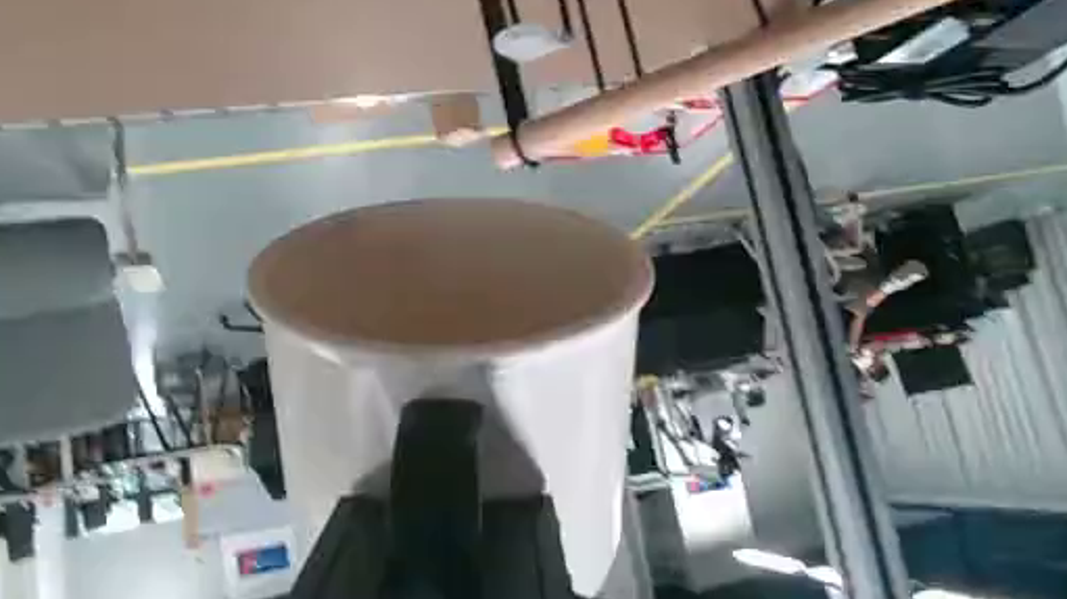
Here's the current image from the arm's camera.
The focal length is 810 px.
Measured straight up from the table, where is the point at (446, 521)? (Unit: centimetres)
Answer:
Roughly 30.0 cm
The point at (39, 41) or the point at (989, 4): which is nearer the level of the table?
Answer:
The point at (39, 41)
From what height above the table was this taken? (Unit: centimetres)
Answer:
Roughly 29.3 cm
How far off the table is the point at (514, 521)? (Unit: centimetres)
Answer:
Roughly 30.3 cm
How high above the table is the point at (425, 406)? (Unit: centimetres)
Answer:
Roughly 28.2 cm
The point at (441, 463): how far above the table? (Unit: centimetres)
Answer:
Roughly 29.2 cm
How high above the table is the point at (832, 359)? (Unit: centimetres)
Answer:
Roughly 26.6 cm
